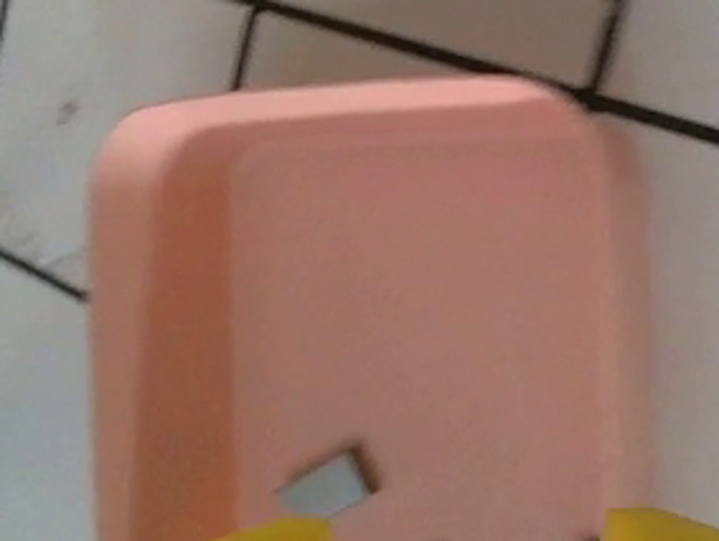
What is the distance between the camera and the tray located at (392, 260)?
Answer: Depth: 25.2 cm.
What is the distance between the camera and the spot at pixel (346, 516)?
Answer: Depth: 26.5 cm.
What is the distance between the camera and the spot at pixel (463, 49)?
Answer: Depth: 23.8 cm.
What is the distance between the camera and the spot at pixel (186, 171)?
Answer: Depth: 26.3 cm.
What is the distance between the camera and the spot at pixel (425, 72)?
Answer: Depth: 24.4 cm.
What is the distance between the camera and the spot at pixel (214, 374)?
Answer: Depth: 27.6 cm.
